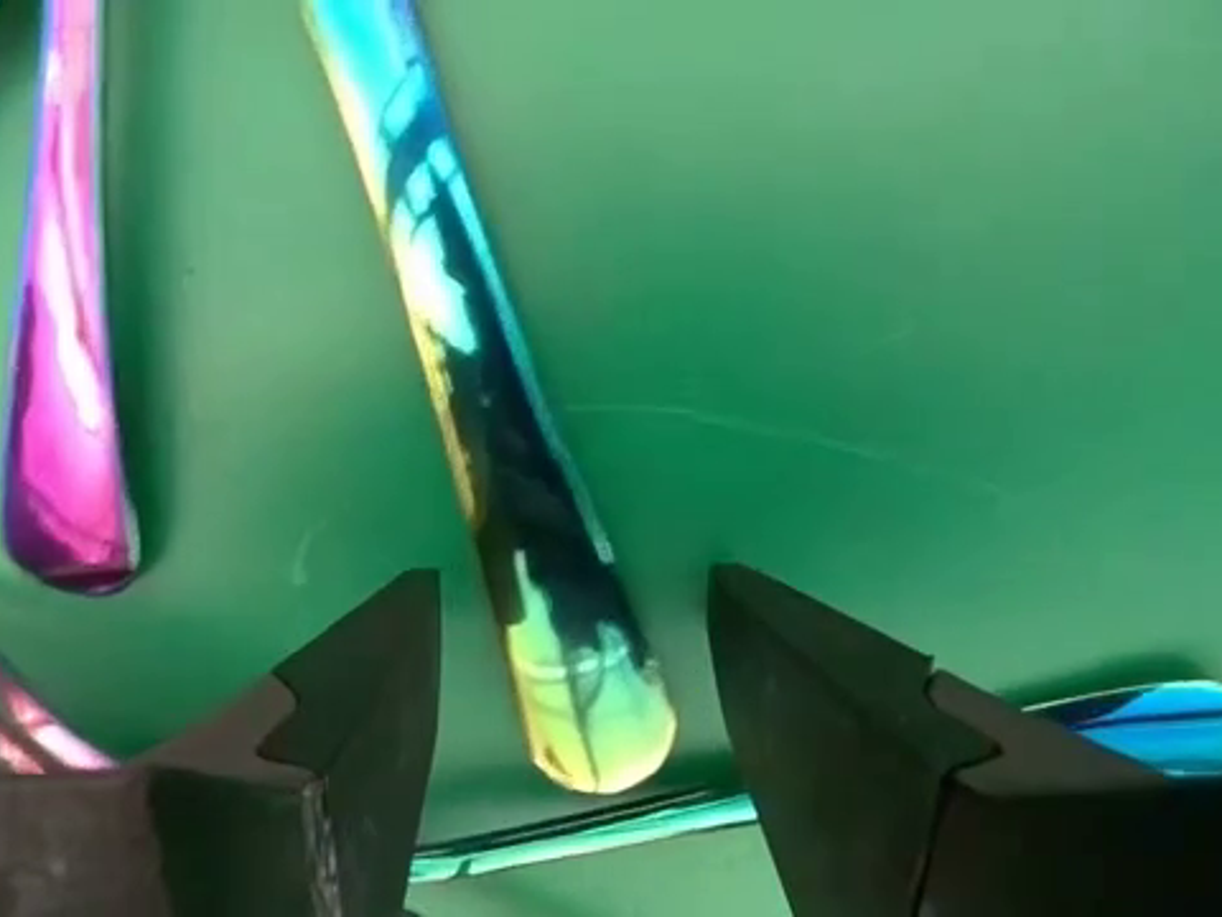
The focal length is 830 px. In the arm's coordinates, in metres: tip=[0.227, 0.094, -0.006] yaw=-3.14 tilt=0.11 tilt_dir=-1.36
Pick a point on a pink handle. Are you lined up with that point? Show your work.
Pink handle: at (67, 383)
Where the gripper would land: (573, 606)
Offset right in the picture ≈ -0.066 m
Offset up in the picture ≈ 0.030 m
Picture right, in the arm's axes = (cos(yaw), sin(yaw)) = (cos(-3.14), sin(-3.14)) = (-1.000, -0.002)
Picture up, in the arm's axes = (-sin(yaw), cos(yaw)) = (0.002, -1.000)
Move = offset right * picture right + offset up * picture up = -0.066 * (-1.000, -0.002) + 0.030 * (0.002, -1.000) = (0.066, -0.030) m
Target = tip + move = (0.227, 0.094) + (0.066, -0.030) = (0.293, 0.064) m
Distance to move = sqrt(0.066^2 + (-0.030)^2) = 0.072 m
Lined up (within 0.02 m)? 0.072 >= 0.02, so no
